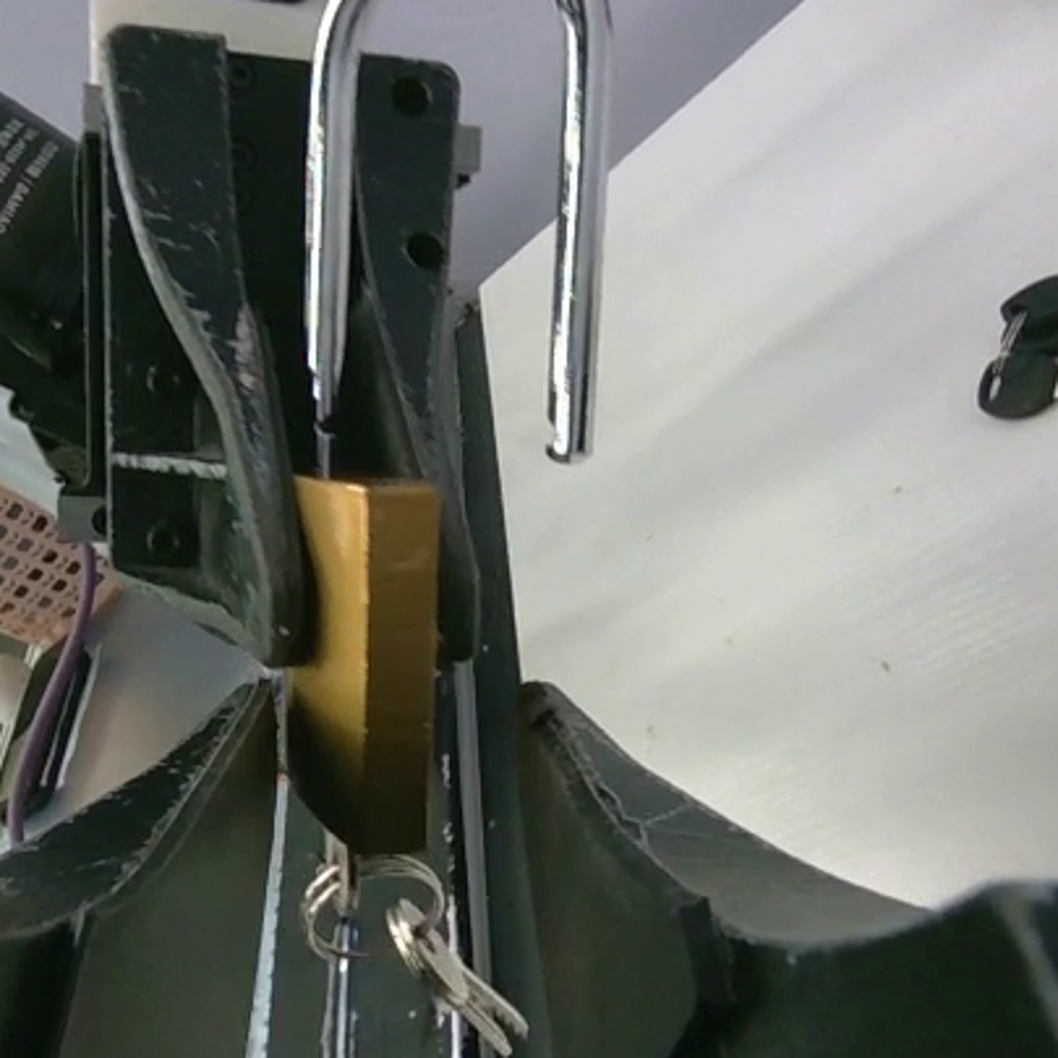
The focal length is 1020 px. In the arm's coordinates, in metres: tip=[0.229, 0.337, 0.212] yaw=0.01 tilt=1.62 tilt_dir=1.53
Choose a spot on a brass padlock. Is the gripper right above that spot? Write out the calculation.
Brass padlock: at (361, 701)
Where the gripper would land: (397, 701)
Gap right in the picture ≈ 0.015 m (measured in the arm's xy plane; from this camera angle, the point appears left of the landing spot)
Gap up in the picture ≈ -0.019 m
Picture right, in the arm's axes = (cos(yaw), sin(yaw)) = (cos(0.01), sin(0.01)) = (1.000, 0.010)
Picture up, in the arm's axes = (-sin(yaw), cos(yaw)) = (-0.010, 1.000)
Move = gap right × picture right + gap up × picture up = 0.015 × (1.000, 0.010) + (-0.019) × (-0.010, 1.000) = (0.015, -0.019) m
New position = tip + move = (0.229, 0.337) + (0.015, -0.019) = (0.244, 0.318) m
Distance to move = √(0.015² + (-0.019)²) = 0.024 m
Lined up (within 0.02 m)? 0.024 ≥ 0.02, so no
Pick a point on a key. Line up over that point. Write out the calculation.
Key: at (1022, 385)
Where the gripper would land: (397, 701)
Gap right in the picture ≈ 0.093 m
Gap up in the picture ≈ 0.182 m
Picture right, in the arm's axes = (cos(yaw), sin(yaw)) = (cos(0.01), sin(0.01)) = (1.000, 0.010)
Picture up, in the arm's axes = (-sin(yaw), cos(yaw)) = (-0.010, 1.000)
Move = gap right × picture right + gap up × picture up = 0.093 × (1.000, 0.010) + 0.182 × (-0.010, 1.000) = (0.091, 0.183) m
New position = tip + move = (0.229, 0.337) + (0.091, 0.183) = (0.320, 0.520) m
Distance to move = √(0.091² + 0.183²) = 0.204 m
Lined up to begin with (within 0.02 m)? 0.204 ≥ 0.02, so no
